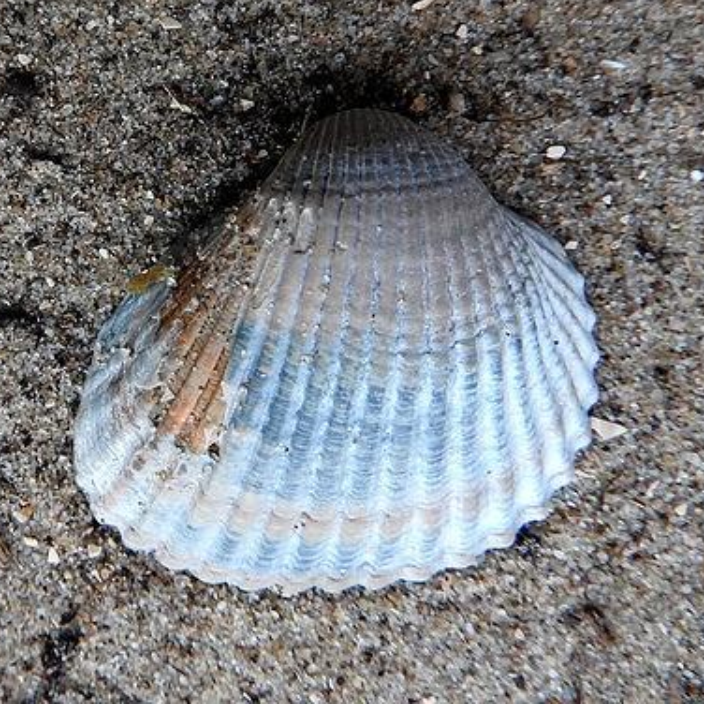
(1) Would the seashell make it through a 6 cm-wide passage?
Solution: Yes
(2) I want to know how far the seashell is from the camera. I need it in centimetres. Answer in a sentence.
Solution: The seashell sits about 9.9 cm away.
